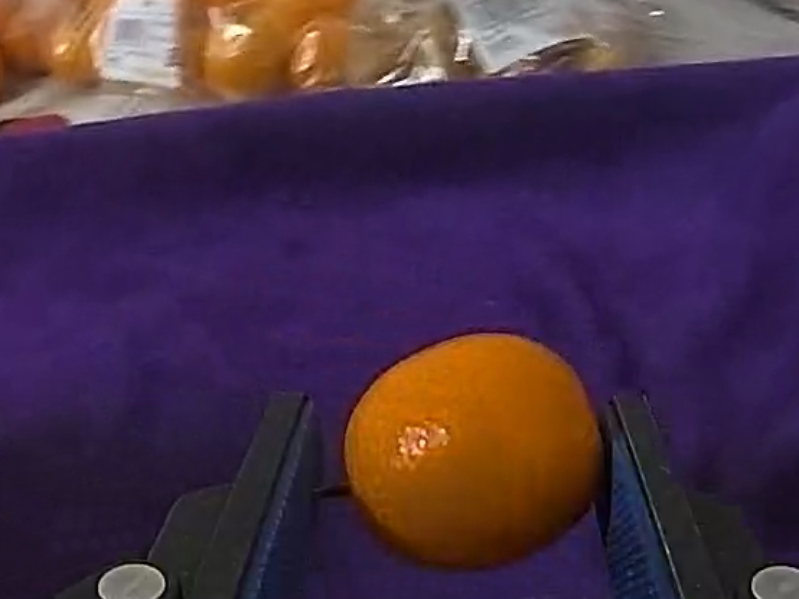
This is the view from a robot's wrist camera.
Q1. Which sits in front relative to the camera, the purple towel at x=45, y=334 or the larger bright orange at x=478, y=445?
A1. The larger bright orange

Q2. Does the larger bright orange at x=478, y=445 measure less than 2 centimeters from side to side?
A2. No

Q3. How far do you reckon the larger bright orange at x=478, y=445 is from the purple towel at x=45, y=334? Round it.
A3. 19 centimeters

